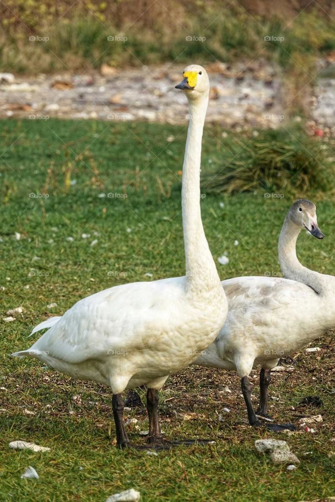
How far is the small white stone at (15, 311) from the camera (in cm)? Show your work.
Edge pixels: (6, 314), (23, 309)
True span ≈ 15.8 cm
Span in pixels = sqrt((23 - 6)^2 + (314 - 309)^2) = 18 px
Focal length ≈ 1490 px
Distance = focal length * true span / span in pixels = 1490 * 15.8 / 18 = 1307.9 cm
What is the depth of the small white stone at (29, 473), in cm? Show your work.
Edge pixels: (20, 476), (39, 476)
True span ≈ 9.5 cm
Span in pixels = 39 - 20 = 19 px
Distance = focal length * true span / span in pixels = 1490 * 9.5 / 19 = 745.0 cm
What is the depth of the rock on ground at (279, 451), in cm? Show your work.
Edge pixels: (254, 442), (299, 463)
True span ≈ 27.0 cm
Span in pixels = sqrt((299 - 254)^2 + (463 - 442)^2) = 50 px
Distance = focal length * true span / span in pixels = 1490 * 27.0 / 50 = 804.6 cm
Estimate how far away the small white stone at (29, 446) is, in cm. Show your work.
Edge pixels: (8, 443), (50, 449)
True span ≈ 23.6 cm
Span in pixels = sqrt((50 - 8)^2 + (449 - 443)^2) = 42 px
Distance = focal length * true span / span in pixels = 1490 * 23.6 / 42 = 837.2 cm
